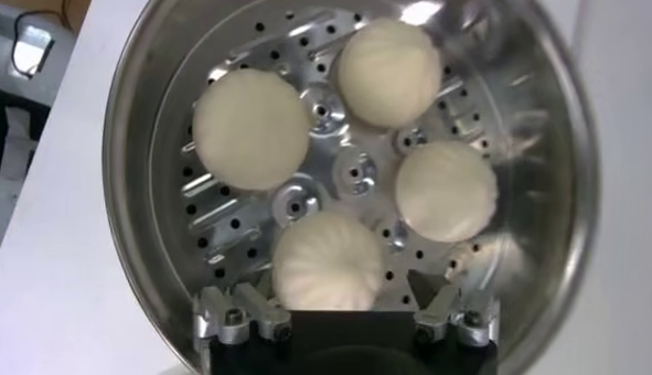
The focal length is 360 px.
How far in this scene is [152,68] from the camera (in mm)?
197

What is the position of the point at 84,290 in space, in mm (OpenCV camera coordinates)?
(-235, 100, 346)

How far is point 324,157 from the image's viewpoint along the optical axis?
0.869 feet

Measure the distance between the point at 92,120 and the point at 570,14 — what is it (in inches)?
25.32

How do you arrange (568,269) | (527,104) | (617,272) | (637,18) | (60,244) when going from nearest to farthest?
1. (568,269)
2. (527,104)
3. (60,244)
4. (617,272)
5. (637,18)

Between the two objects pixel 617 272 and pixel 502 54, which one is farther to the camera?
pixel 617 272

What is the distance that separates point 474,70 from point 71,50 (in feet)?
3.12

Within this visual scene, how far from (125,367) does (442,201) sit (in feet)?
1.11

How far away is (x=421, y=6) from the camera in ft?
0.91

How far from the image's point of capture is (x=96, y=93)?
0.36m

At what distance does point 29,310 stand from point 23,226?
7.9 cm

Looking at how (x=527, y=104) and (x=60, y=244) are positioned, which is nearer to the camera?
(x=527, y=104)

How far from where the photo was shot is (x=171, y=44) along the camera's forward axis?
20.8 cm

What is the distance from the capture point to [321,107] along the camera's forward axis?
0.867 feet

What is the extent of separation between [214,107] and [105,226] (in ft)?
0.72

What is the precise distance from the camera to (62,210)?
0.35m

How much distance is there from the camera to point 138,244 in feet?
0.59

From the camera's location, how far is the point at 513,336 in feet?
0.74

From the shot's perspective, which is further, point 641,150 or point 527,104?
point 641,150

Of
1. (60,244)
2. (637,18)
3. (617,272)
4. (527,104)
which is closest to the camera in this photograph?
(527,104)

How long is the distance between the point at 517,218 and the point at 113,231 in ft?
0.88

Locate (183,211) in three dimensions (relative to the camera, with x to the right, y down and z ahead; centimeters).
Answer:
(-9.5, 1.6, 23.8)

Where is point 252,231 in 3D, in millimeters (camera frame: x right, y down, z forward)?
(-52, 30, 252)
